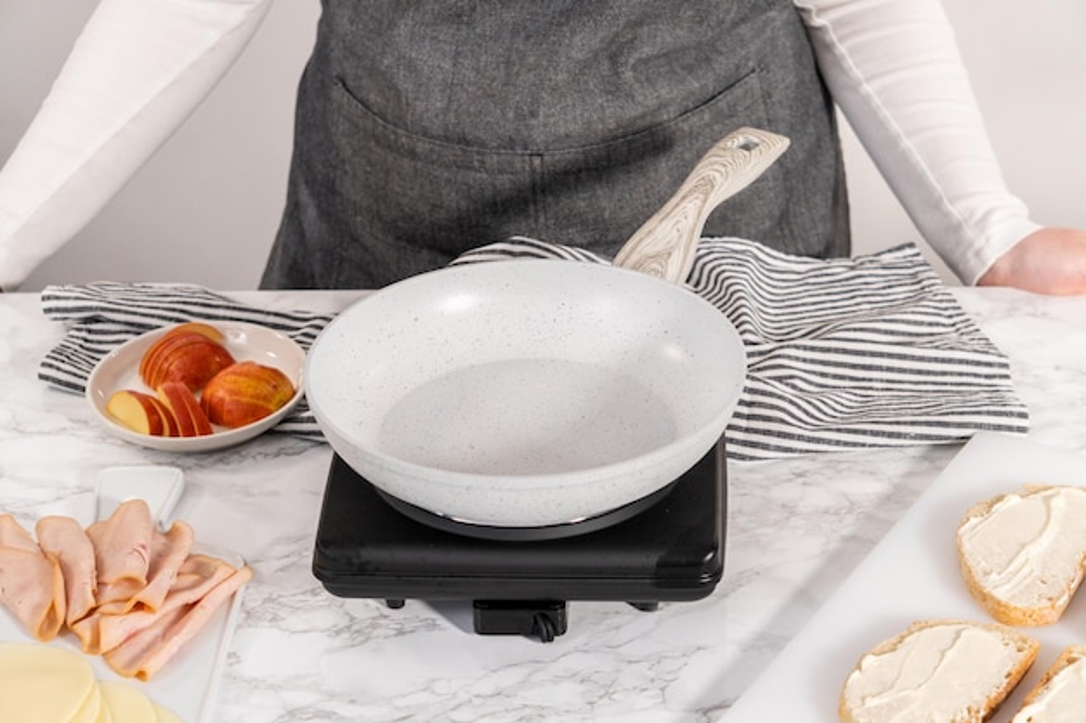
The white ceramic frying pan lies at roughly 120 centimetres from the camera.
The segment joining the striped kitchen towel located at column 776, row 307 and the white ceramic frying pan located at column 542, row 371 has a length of 28 centimetres.
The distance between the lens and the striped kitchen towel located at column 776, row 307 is 142 centimetres.
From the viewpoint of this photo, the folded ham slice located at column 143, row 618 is 112 centimetres away.
